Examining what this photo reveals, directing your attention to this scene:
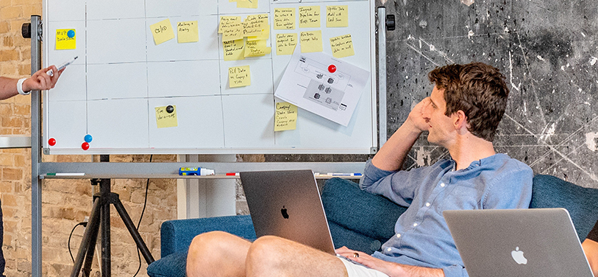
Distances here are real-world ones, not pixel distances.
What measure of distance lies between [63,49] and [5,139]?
418 millimetres

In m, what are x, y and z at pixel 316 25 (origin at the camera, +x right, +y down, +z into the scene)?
(0.06, -0.40, 3.59)

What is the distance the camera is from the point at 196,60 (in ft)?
11.8

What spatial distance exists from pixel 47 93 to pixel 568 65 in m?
1.80

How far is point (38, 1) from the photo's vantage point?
4645 millimetres

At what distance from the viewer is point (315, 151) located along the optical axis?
358 cm

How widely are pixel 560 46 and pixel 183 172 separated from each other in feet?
4.41

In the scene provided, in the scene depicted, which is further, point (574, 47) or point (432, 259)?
point (574, 47)

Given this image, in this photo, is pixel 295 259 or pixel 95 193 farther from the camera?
pixel 95 193

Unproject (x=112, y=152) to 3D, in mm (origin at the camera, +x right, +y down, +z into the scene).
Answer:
(-669, 48, 3540)

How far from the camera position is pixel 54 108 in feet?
11.7

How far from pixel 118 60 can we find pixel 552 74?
4.89 feet

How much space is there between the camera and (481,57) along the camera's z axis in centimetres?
363

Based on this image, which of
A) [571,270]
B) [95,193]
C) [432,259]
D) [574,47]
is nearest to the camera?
[571,270]

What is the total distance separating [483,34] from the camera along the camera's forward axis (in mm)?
3614

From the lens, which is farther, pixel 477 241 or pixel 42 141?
pixel 42 141

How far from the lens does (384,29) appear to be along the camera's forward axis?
11.7 feet

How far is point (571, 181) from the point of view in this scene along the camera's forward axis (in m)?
3.46

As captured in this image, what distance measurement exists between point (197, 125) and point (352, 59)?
0.60 m

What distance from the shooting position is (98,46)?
11.8 ft

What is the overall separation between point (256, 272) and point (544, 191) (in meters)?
1.01

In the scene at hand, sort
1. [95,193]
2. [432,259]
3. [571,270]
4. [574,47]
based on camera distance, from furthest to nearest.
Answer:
1. [95,193]
2. [574,47]
3. [432,259]
4. [571,270]

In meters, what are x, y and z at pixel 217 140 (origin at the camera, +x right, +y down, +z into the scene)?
(-0.29, 0.01, 3.60)
